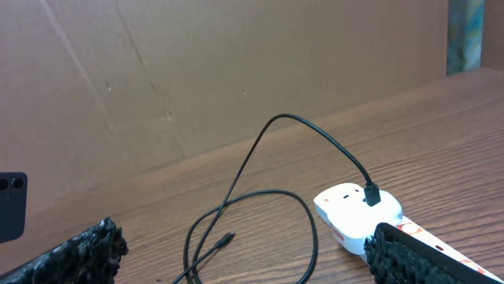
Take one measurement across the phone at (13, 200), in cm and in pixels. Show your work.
Real size ≈ 7.1 cm
Edge pixels: (13, 173), (13, 239)
Size in pixels = 239 - 173 = 66 px
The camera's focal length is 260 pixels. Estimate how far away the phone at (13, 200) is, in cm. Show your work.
Depth = focal length × real size / size in pixels = 260 × 7.1 / 66 = 28.0 cm
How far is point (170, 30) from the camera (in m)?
0.552
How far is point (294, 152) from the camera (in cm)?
52.4
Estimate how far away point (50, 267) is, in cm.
6.2
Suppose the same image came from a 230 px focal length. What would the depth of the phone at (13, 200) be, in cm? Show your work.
Depth = focal length × real size / size in pixels = 230 × 7.1 / 66 = 24.7 cm
